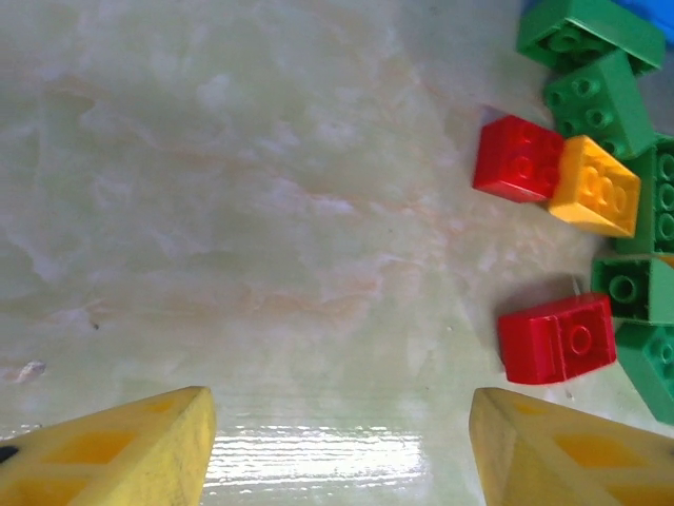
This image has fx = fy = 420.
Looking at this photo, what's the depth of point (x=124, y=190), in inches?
5.8 in
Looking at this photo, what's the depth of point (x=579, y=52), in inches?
8.0 in
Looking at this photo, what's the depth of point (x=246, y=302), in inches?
6.3 in
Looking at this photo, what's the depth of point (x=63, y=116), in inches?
5.5 in
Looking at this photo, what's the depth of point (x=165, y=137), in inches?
6.0 in
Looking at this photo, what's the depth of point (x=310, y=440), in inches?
6.6 in
